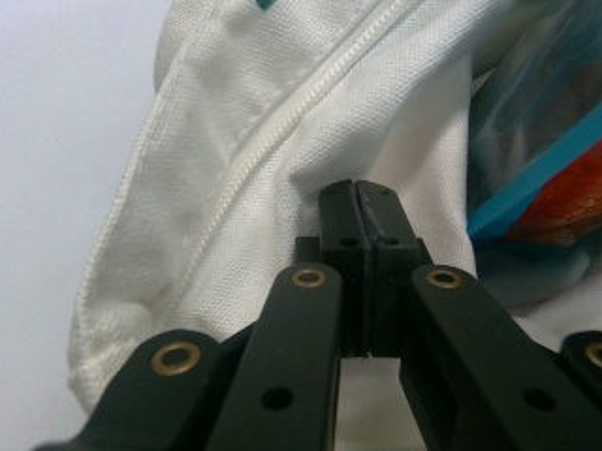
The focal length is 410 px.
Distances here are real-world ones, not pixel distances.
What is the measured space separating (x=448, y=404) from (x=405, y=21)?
0.094 metres

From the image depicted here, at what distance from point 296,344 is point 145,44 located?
7.26 inches

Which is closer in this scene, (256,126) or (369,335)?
(369,335)

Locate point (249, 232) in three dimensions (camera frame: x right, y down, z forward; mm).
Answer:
(-13, 2, 107)

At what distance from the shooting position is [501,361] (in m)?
0.055

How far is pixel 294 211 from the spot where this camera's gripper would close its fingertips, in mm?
13

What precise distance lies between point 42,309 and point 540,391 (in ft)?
0.500

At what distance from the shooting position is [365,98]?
107 mm

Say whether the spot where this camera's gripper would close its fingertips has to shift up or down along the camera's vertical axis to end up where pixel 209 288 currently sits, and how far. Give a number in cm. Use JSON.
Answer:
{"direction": "down", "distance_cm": 2.1}

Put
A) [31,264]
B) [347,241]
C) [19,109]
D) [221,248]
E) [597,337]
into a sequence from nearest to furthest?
[597,337], [347,241], [221,248], [31,264], [19,109]

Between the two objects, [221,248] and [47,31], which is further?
[47,31]

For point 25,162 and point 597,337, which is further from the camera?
point 25,162

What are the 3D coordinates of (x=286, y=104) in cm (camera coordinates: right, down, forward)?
(-0.4, -3.5, 11.9)

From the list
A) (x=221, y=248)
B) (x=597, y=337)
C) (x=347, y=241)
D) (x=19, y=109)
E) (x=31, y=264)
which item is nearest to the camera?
(x=597, y=337)

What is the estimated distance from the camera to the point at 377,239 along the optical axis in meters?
0.086

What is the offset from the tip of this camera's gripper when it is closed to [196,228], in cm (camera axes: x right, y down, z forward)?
(-3.9, 0.5, 0.4)

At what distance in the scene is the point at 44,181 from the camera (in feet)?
0.536

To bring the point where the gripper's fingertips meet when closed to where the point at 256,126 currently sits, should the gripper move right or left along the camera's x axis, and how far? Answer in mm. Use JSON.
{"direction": "left", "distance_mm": 24}

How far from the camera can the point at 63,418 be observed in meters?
0.132

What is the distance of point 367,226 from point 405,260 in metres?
0.014

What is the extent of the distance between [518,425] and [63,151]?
0.181 m

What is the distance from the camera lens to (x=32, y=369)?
13.7cm

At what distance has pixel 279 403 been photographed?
5.4cm

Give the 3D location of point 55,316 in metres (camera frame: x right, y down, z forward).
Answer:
(-0.084, 0.031, 0.144)

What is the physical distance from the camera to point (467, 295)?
0.229ft

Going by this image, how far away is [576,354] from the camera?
5.8cm

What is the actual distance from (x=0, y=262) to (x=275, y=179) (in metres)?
0.111
